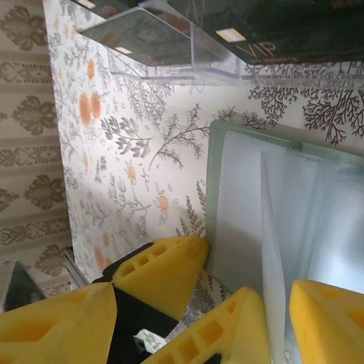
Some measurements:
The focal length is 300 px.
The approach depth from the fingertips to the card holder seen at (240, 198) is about 8.2 cm.
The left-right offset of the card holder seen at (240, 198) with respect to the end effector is 2.3 cm to the right.
